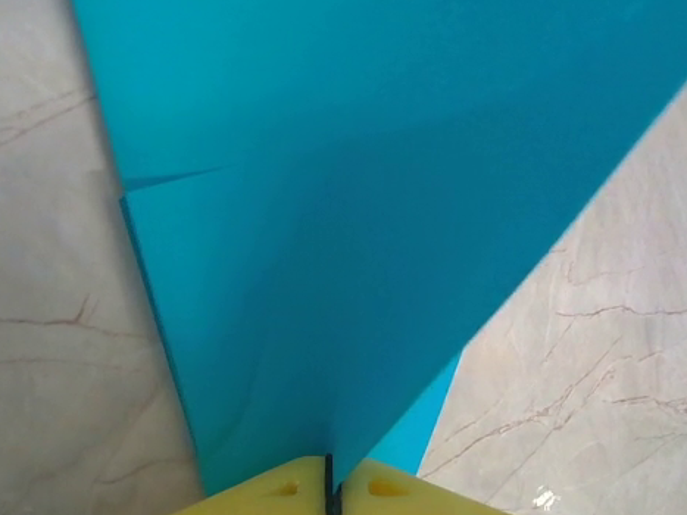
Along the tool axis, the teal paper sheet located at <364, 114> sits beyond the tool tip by 1.3 inches.
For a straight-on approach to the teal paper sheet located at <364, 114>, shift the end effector 0.2 inches to the right and 2.1 inches up.
